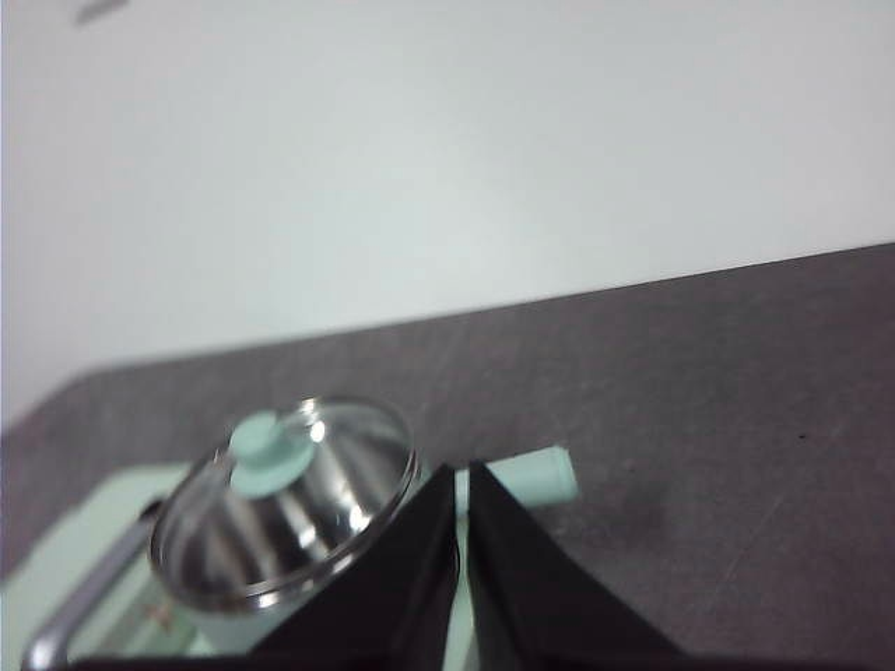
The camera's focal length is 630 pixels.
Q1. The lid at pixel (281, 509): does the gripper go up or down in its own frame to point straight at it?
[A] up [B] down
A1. [B]

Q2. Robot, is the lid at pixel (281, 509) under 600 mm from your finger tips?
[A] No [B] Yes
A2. [B]

